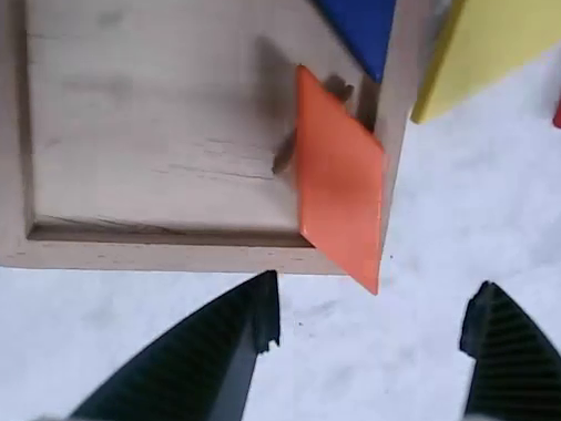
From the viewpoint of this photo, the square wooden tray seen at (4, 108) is 14 centimetres away.
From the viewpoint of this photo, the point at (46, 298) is 17 centimetres away.
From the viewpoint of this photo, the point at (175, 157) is 16 centimetres away.
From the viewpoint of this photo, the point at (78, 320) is 18 centimetres away.
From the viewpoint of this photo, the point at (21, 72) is 14 centimetres away.
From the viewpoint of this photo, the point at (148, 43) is 15 centimetres away.
